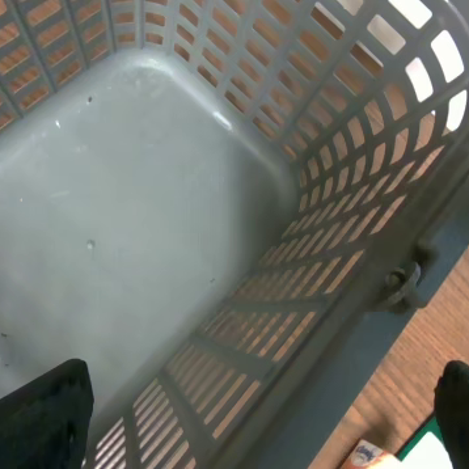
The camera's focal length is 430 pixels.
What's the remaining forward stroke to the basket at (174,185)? About 0.300 m along the axis.
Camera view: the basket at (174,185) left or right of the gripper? Left, judging by the image.
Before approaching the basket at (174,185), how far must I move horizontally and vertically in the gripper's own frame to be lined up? Go 0.080 m left and 0.059 m down.
